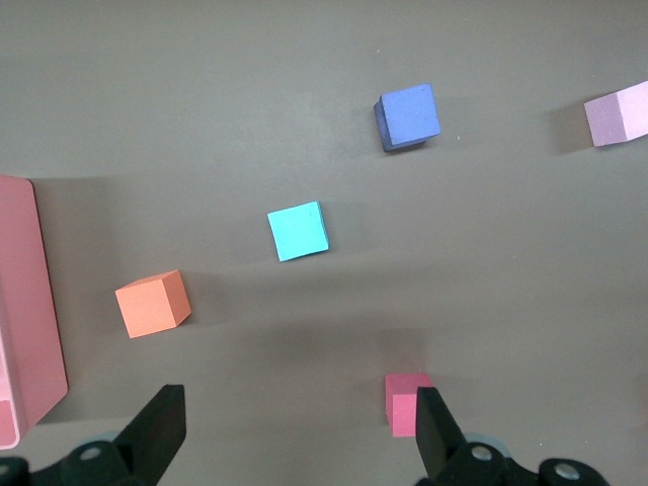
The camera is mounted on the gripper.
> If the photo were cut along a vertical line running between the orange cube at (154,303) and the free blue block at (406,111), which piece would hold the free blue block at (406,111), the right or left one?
right
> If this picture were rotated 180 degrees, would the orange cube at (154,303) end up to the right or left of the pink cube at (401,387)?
right
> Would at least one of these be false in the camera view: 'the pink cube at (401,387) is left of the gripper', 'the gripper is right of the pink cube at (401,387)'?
yes
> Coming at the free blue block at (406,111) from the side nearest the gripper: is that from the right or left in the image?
left
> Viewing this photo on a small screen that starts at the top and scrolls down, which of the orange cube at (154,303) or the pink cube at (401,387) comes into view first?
the orange cube
